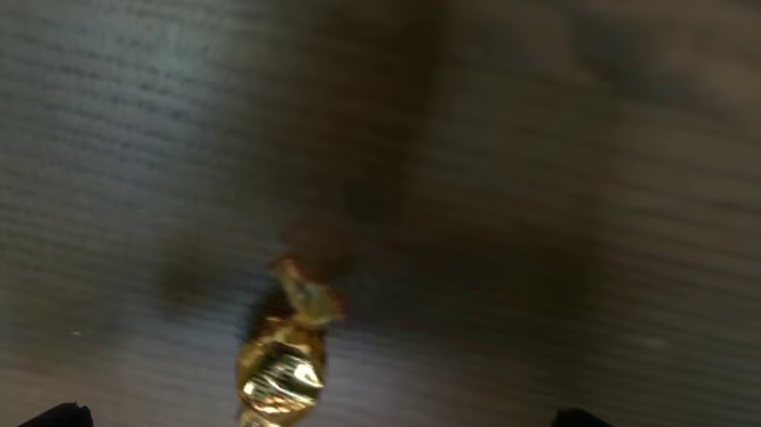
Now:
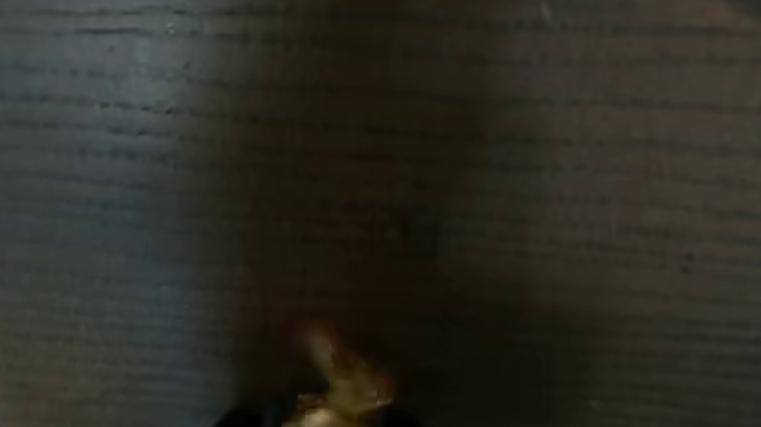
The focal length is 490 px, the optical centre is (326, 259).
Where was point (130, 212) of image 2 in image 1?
[143, 152]
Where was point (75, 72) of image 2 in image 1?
[120, 40]
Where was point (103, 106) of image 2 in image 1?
[137, 69]
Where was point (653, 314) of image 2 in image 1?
[526, 290]
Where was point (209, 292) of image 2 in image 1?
[194, 225]
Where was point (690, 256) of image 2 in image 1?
[555, 249]
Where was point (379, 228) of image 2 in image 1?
[331, 193]
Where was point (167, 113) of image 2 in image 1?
[185, 82]
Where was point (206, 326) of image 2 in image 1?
[188, 252]
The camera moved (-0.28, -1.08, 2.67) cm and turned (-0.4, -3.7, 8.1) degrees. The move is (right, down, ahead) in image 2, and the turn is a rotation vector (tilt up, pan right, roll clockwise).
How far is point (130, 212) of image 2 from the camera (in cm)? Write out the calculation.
Match in image 1: (143, 152)
Lens distortion: small
Without the rotation = (143, 152) rotated by (0.4, 3.7, -8.1) degrees = (165, 175)
Shift in y = 175 − 212 = -37 px
Pixels from centre = 175 − 259 = -84 px
Depth = (focal length × move down − pixels from centre × move ahead) / shift = (490 × (-1.08) − (-84) × 2.67) / (-37) = (-529.2 − (-224.28)) / (-37) = -304.92 / (-37) = 8.2 cm
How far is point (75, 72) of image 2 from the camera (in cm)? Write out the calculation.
Match in image 1: (120, 40)
Lens distortion: small
Without the rotation = (120, 40) rotated by (0.4, 3.7, -8.1) degrees = (128, 70)
Shift in x = 128 − 75 = 53 px
Pixels from centre = 128 − 326 = -198 px
Depth = (focal length × move right − pixels from centre × move ahead) / shift = (490 × (-0.28) − (-198) × 2.67) / 53 = (-137.2 − (-528.66)) / 53 = 391.46 / 53 = 7.4 cm
